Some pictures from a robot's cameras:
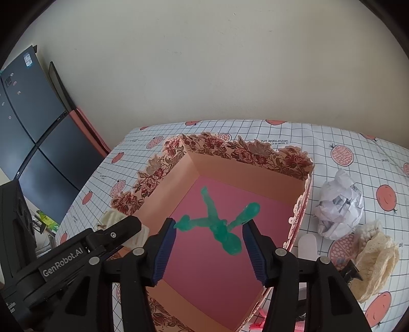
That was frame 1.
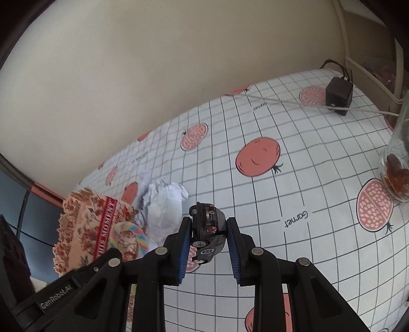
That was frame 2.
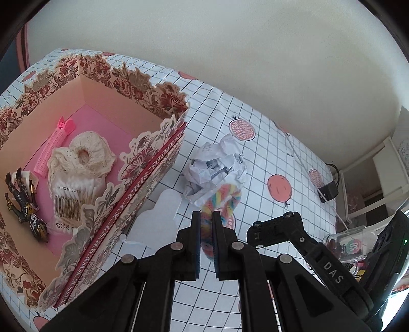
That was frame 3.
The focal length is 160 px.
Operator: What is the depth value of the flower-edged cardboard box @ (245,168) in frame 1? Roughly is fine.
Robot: ~240 millimetres
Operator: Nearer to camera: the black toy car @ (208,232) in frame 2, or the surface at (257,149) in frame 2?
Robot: the black toy car @ (208,232) in frame 2
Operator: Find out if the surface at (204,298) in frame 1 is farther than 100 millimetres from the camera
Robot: yes
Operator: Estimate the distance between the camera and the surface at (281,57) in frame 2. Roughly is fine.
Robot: ~290 millimetres
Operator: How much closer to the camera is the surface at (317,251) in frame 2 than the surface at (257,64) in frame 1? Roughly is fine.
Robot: 206 millimetres
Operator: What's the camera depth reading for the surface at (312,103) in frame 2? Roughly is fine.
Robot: ~204 millimetres
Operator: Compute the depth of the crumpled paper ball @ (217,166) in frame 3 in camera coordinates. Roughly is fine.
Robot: ~189 millimetres
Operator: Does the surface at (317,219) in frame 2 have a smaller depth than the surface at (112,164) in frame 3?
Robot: yes
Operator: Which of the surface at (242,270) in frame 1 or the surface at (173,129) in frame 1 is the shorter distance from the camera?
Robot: the surface at (242,270) in frame 1
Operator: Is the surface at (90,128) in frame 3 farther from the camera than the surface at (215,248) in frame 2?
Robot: yes
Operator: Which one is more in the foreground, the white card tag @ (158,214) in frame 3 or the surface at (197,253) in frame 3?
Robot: the surface at (197,253) in frame 3
